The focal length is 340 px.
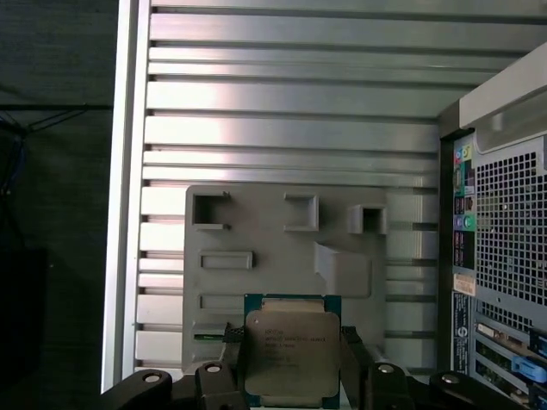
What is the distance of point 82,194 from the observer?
122.1cm

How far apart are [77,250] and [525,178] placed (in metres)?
1.31

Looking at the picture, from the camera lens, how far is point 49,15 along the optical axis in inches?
49.84

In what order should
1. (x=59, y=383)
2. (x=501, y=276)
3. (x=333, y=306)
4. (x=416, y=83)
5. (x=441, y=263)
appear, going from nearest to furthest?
(x=333, y=306), (x=501, y=276), (x=441, y=263), (x=416, y=83), (x=59, y=383)

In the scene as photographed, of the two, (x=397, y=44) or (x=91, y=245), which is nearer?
(x=397, y=44)

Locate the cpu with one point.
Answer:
(292, 351)

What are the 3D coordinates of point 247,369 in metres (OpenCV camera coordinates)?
(-0.012, 0.074, 0.152)

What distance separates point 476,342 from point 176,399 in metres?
0.35

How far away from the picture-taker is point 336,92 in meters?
0.39

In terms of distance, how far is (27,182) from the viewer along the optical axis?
1.22 metres

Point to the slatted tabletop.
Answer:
(290,102)

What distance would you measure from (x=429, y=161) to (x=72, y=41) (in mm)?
1389

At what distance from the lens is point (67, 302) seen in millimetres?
1189

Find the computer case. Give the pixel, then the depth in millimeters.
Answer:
[506, 257], 278 millimeters

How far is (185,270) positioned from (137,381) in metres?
0.28

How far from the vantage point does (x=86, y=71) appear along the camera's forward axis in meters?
1.25

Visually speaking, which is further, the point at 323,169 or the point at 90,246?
the point at 90,246

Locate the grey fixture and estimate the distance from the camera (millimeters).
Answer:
(282, 257), 370 millimeters

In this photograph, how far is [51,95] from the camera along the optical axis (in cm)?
125.0

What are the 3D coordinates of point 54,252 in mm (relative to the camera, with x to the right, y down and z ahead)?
(-781, 171, 1202)

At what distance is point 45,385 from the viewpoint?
46.29 inches
